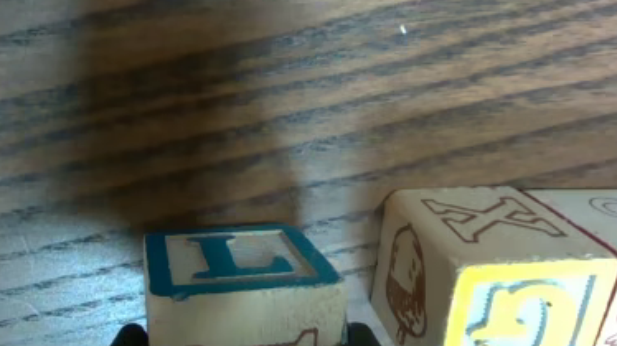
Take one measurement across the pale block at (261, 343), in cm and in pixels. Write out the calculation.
Physical size ≈ 2.9 cm
Edge pixels: (150, 343), (339, 343)
Apparent size = 339 - 150 = 189 px
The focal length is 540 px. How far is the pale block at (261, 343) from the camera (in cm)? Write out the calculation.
Depth = focal length × physical size / apparent size = 540 × 2.9 / 189 = 8.3 cm
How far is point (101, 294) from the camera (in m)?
0.11
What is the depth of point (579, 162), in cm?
11.6
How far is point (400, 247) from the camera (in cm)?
10.6
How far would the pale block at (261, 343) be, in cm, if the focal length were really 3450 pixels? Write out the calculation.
Depth = focal length × physical size / apparent size = 3450 × 2.9 / 189 = 52.9 cm
